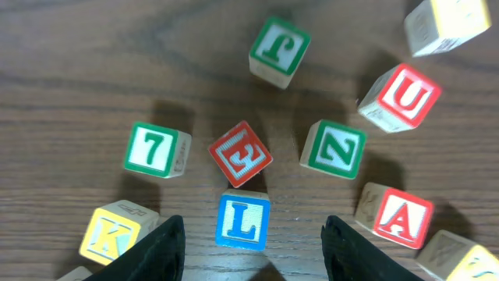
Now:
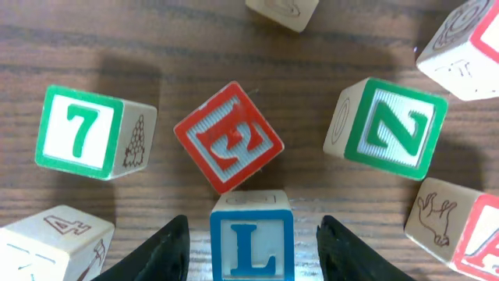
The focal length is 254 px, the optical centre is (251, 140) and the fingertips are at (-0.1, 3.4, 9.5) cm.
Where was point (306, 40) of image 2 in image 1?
[288, 94]
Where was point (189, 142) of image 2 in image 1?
[217, 155]
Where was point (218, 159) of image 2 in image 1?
[234, 165]
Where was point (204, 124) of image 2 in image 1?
[226, 145]
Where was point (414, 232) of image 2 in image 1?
[358, 217]
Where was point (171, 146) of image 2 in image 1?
[199, 159]
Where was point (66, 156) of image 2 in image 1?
[143, 163]
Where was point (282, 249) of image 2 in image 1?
[260, 224]
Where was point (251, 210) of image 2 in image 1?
[245, 197]
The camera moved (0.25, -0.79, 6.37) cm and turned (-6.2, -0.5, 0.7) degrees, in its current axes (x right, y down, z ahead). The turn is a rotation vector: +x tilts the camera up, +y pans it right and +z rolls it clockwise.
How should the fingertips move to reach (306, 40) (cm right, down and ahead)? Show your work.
Same point in image 1: (288, 94)
Lens distortion: small
Corrected for the turn = (288, 94) rotated by (6.2, 0.5, -0.7) degrees = (291, 64)
Disparity in y = 64 - 40 = 24 px
Pixels from centre = 64 - 140 = -76 px
Depth = (focal length × move down - pixels from centre × move ahead) / disparity = (254 × (-0.79) - (-76) × 6.37) / 24 = (-200.66 - (-484.12)) / 24 = 283.46 / 24 = 11.8 cm
Right of the camera = (x - centre x) × depth / focal length = (306 - 251) × 11.8 / 254 = 2.6 cm
Down from the camera = (y - centre y) × depth / focal length = (40 - 140) × 11.8 / 254 = -4.6 cm
From the fingertips = (right, down, depth) - fingertips = (2.6, -4.6, 11.8) - (-0.1, 3.4, 9.5) = (2.7, -8.0, 2.3) cm
Would closing now pinch that exact spot? no
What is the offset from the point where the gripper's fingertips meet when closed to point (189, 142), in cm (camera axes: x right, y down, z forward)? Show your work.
Same point in image 1: (217, 155)
Lens distortion: small
Corrected for the turn = (217, 155) rotated by (6.2, 0.5, -0.7) degrees = (219, 128)
Disparity in x = 219 - 189 = 30 px
Pixels from centre = 219 - 251 = -32 px
Depth = (focal length × move right - pixels from centre × move ahead) / disparity = (254 × 0.25 - (-32) × 6.37) / 30 = (63.5 - (-203.84)) / 30 = 267.34 / 30 = 8.9 cm
Right of the camera = (x - centre x) × depth / focal length = (189 - 251) × 8.9 / 254 = -2.2 cm
Down from the camera = (y - centre y) × depth / focal length = (142 - 140) × 8.9 / 254 = 0.1 cm
From the fingertips = (right, down, depth) - fingertips = (-2.2, 0.1, 8.9) - (-0.1, 3.4, 9.5) = (-2.1, -3.3, -0.6) cm
Would closing now pinch that exact spot? no
